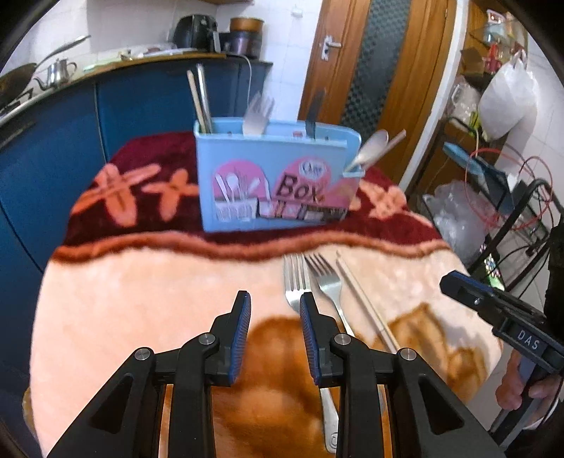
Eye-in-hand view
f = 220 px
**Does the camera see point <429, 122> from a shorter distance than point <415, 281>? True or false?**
false

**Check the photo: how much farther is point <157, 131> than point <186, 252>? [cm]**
approx. 45.7 centimeters

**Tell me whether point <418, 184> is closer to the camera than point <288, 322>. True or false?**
false

